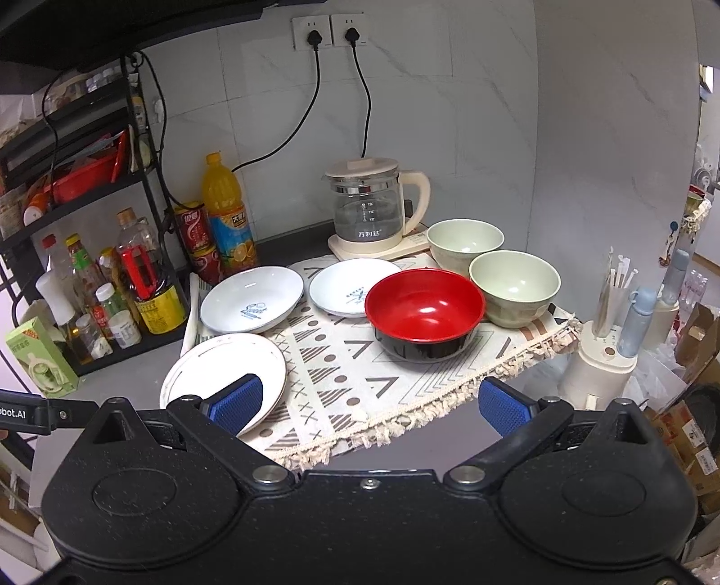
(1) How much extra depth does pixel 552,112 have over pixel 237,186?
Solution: 10.6 inches
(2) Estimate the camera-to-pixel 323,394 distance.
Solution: 16.8 inches
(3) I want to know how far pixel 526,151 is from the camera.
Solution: 38.6 inches
